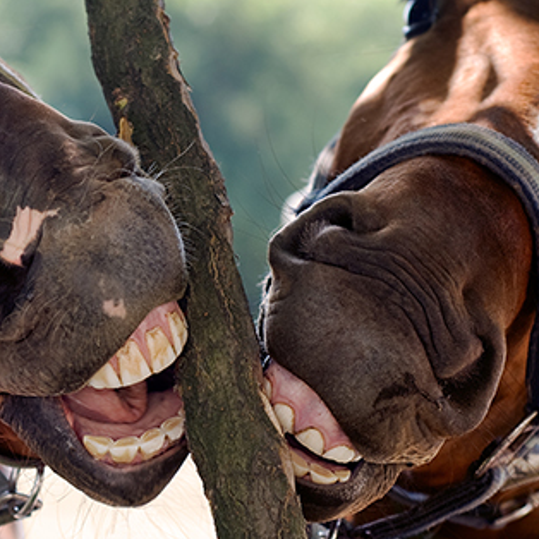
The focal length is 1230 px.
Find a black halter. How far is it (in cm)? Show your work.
Location: (538, 371)
Endpoints: (500, 526), (517, 145)
Span in the image = sqrt((517 - 500)^2 + (526 - 145)^2) = 381 px
Physical span ≈ 21.3 cm
Depth = focal length * physical span / span in the image = 1230 * 21.3 / 381 = 68.8 cm
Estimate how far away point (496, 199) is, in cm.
64.7
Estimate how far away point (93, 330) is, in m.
0.53
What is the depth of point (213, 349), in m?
0.54
